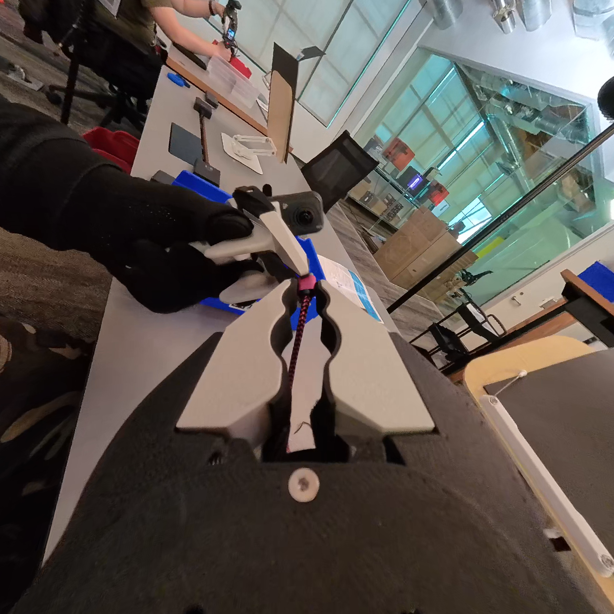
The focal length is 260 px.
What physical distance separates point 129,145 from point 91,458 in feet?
5.50

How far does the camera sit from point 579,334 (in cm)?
294.0

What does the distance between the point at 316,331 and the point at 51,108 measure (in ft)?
7.53

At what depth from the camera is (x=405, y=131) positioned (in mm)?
4959

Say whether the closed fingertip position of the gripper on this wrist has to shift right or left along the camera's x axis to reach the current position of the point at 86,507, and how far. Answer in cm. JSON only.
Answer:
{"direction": "left", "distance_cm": 4.3}

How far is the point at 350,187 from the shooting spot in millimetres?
1508

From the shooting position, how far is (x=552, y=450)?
37.1cm

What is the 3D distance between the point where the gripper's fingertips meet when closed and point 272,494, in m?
0.12

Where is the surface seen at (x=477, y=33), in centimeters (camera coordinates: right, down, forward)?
(216.3, -346.8, 326.5)

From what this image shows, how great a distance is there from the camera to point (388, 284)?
139.12 inches

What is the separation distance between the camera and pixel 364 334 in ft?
0.31

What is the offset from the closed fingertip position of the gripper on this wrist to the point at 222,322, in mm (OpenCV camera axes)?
(-136, 39, 261)

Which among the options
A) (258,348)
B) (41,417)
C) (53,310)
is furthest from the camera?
(53,310)

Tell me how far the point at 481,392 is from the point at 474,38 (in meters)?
4.92

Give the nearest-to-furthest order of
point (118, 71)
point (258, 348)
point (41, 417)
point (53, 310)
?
point (258, 348) → point (41, 417) → point (53, 310) → point (118, 71)

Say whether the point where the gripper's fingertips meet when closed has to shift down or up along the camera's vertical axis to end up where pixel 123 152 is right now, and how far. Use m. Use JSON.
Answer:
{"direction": "up", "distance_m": 0.807}

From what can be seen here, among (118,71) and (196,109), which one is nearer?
(196,109)

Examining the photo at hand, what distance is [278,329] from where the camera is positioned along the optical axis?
3.84 inches

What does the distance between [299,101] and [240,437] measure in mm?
5623

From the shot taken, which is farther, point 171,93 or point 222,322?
point 171,93

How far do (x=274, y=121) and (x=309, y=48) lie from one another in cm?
141.2

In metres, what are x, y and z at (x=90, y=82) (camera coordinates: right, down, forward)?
(-1.751, -1.813, 2.082)

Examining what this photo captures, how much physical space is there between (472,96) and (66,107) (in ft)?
19.77

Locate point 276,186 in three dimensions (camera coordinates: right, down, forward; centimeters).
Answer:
(-12.8, -50.2, 107.8)

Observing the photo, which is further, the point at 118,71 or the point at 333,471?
the point at 118,71

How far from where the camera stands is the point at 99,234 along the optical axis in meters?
0.21

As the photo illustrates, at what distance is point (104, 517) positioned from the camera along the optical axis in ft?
0.16
